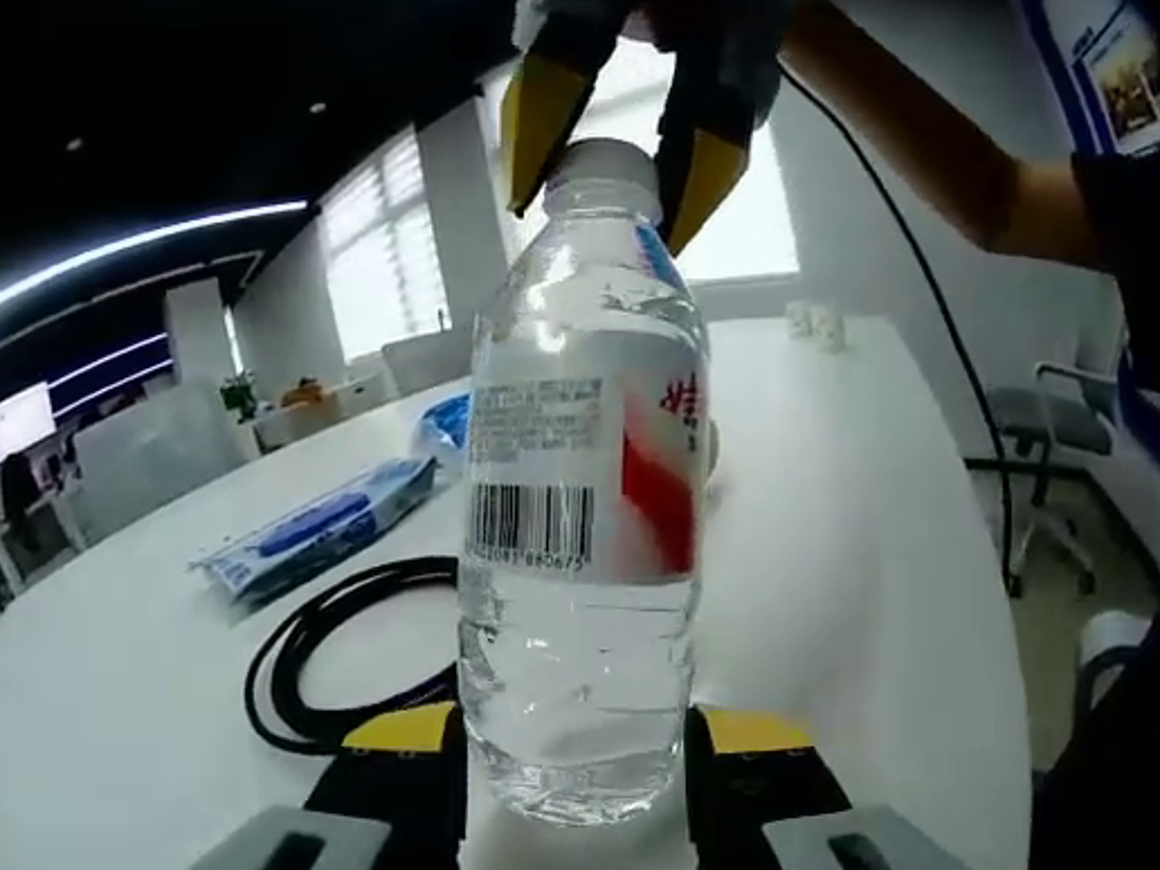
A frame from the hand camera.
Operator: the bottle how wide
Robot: Around 4.9 centimeters across.
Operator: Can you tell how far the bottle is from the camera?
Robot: About 8.8 centimeters.
